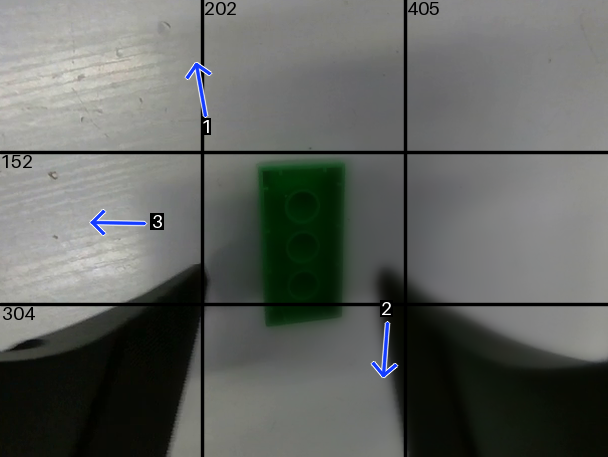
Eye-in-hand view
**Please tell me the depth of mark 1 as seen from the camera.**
133 mm

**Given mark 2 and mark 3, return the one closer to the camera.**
Mark 3

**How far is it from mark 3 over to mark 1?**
68 mm

